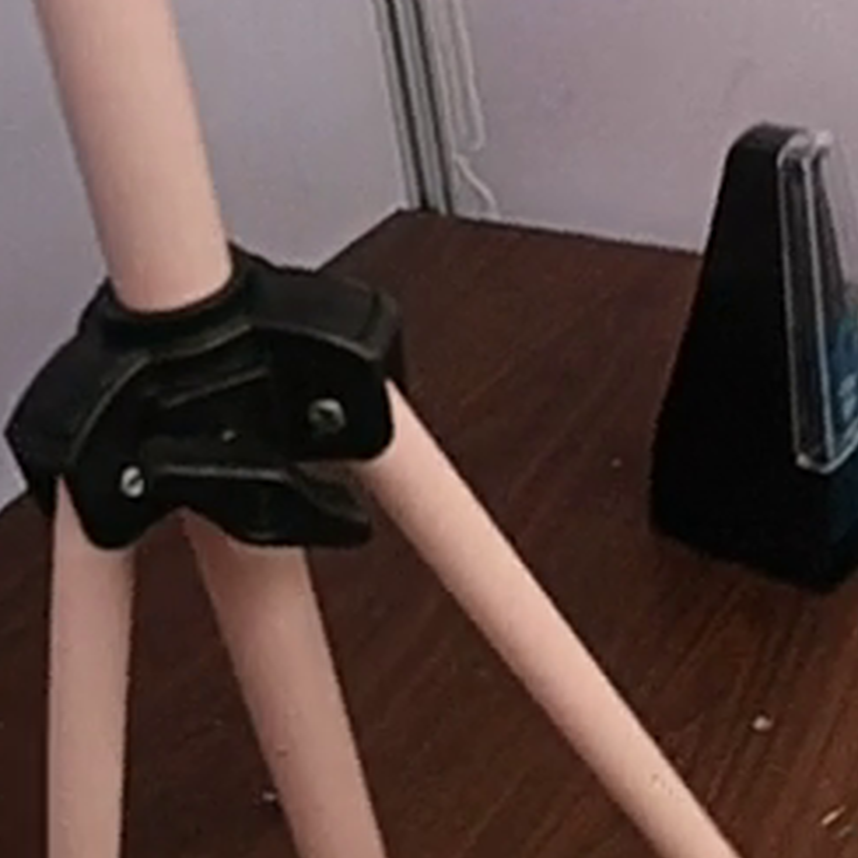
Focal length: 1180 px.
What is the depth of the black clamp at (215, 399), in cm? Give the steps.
Real size ~ 5.7 cm
Edge pixels: (18, 403), (386, 397)
Size in pixels = sqrt((386 - 18)**2 + (403 - 397)**2) = 368 px
Distance = focal length * real size / size in pixels = 1180 * 5.7 / 368 = 18.3 cm
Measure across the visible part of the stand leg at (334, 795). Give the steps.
Real size ~ 1.9 cm
Edge pixels: (284, 813), (367, 785)
Size in pixels = sqrt((367 - 284)**2 + (813 - 785)**2) = 88 px
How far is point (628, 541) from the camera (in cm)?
56.9
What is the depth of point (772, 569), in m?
0.525
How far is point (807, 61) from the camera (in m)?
0.746
